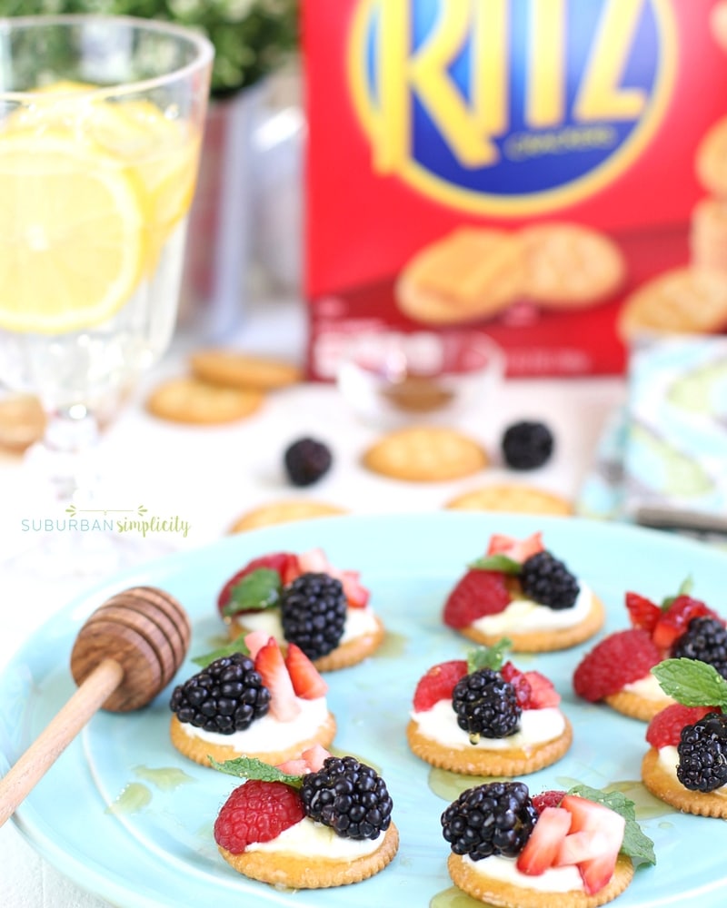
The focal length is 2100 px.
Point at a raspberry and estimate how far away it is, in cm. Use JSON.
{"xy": [615, 664], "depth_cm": 61.3}
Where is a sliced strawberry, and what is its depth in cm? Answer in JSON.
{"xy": [606, 843], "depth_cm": 52.3}
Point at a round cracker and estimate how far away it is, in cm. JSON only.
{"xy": [313, 866], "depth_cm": 52.9}
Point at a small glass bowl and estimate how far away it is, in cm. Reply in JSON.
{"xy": [421, 375], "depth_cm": 86.2}
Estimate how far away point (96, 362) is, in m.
0.701
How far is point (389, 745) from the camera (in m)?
0.600
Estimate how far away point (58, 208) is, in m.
0.655
